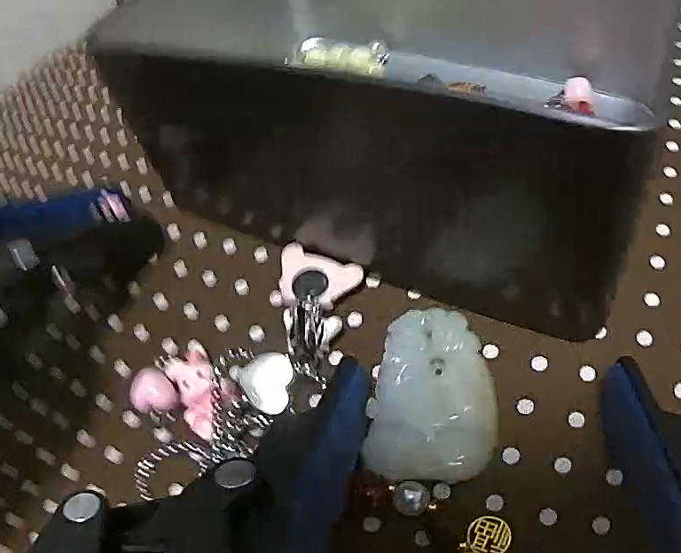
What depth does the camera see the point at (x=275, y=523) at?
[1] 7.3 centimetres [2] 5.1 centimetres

1

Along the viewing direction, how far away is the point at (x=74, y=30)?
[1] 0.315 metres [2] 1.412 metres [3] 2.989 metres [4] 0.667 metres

4

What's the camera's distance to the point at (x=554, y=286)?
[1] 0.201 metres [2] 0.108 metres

2

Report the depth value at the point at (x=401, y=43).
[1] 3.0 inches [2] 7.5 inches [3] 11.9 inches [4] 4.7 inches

2

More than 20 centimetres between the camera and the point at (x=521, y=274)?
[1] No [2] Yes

1

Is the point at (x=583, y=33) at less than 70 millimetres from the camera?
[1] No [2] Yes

1

